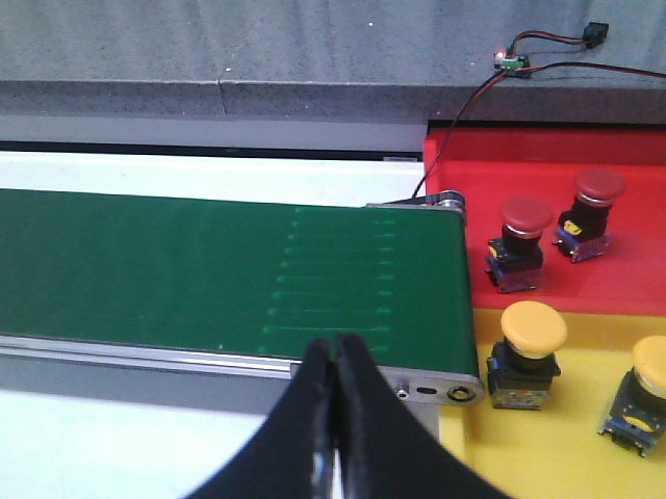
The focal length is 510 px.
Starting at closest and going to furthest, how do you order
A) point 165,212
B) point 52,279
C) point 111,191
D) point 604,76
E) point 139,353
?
point 139,353
point 52,279
point 165,212
point 604,76
point 111,191

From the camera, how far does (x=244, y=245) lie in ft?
1.274

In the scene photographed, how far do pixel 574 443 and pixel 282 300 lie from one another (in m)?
0.211

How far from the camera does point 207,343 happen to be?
0.324m

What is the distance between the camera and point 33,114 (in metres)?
0.606

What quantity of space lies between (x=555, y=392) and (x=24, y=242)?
0.411m

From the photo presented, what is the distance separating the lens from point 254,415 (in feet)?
1.197

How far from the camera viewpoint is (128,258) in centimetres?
38.3

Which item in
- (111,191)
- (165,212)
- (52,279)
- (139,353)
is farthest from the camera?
(111,191)

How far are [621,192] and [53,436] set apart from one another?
0.457 metres

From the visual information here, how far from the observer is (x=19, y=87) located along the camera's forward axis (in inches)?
22.65

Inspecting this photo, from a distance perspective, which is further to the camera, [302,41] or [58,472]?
[302,41]

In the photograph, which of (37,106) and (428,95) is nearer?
(428,95)

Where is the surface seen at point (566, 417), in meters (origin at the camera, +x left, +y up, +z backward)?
(-0.159, -0.121, -0.348)

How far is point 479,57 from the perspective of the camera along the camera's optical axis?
0.559m

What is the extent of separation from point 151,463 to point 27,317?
0.127m

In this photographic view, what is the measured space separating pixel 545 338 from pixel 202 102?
0.425 meters

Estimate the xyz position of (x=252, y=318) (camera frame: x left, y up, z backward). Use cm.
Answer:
(5.1, -5.3, -33.7)

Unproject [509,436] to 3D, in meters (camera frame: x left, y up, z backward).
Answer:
(-0.118, -0.131, -0.340)

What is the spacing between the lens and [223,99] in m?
0.557

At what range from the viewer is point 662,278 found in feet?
1.418

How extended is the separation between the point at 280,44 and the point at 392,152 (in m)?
0.187

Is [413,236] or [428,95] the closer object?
[413,236]
